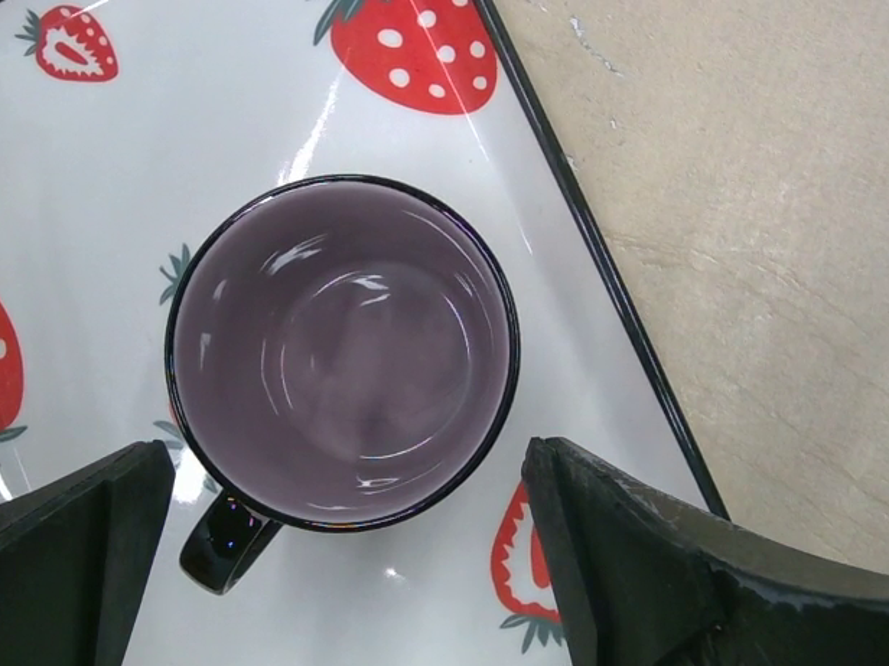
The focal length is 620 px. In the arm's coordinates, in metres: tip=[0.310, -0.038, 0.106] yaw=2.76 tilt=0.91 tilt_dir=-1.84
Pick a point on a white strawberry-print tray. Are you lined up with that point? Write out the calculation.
White strawberry-print tray: pixel (78, 129)
Where the gripper would land if lowered straight down: (385, 439)
Gap right in the image ≈ -0.132 m
Gap up in the image ≈ 0.124 m
Image right, in the arm's axes = (cos(yaw), sin(yaw)) = (cos(2.76), sin(2.76)) = (-0.928, 0.372)
Image up, in the arm's axes = (-sin(yaw), cos(yaw)) = (-0.372, -0.928)
Move = gap right * image right + gap up * image up = -0.132 * (-0.928, 0.372) + 0.124 * (-0.372, -0.928) = (0.076, -0.164) m
New position = tip + move = (0.310, -0.038) + (0.076, -0.164) = (0.386, -0.202) m
Length of the move = sqrt(0.076^2 + (-0.164)^2) = 0.181 m
Lined up (within 0.02 m)? 0.181 >= 0.02, so no
